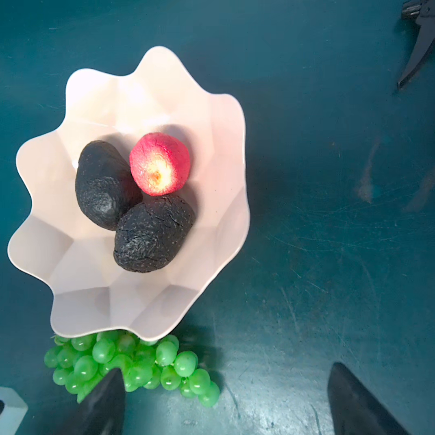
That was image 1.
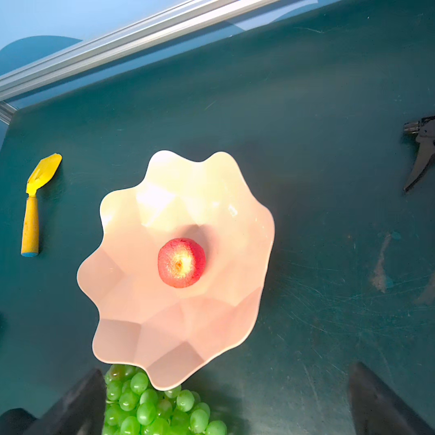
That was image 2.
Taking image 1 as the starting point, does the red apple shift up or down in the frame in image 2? down
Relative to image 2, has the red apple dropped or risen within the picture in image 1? risen
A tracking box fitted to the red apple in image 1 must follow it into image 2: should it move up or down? down
